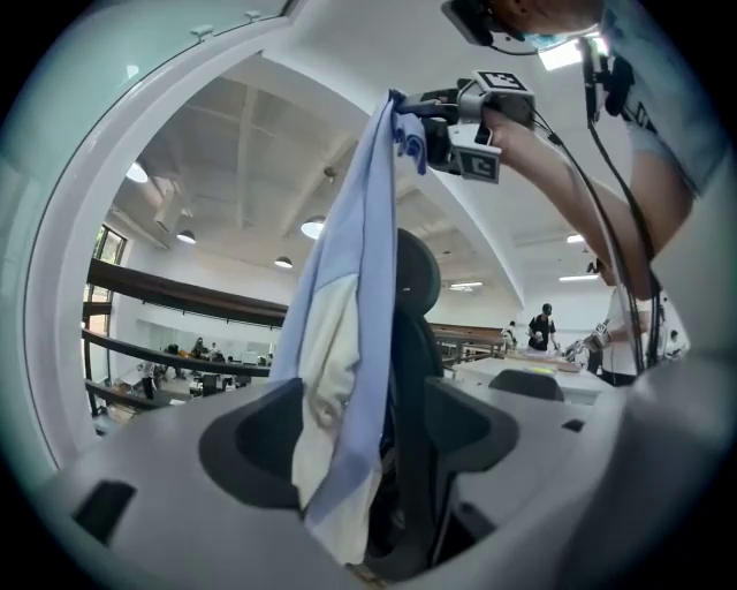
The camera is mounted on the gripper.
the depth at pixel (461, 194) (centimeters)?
about 144.3 cm
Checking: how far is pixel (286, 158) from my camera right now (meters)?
about 2.543 m
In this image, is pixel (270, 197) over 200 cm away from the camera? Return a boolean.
true
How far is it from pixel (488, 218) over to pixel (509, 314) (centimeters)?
about 508.7 cm
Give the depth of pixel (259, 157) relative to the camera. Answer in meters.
about 2.431 m
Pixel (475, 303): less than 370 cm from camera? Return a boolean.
false
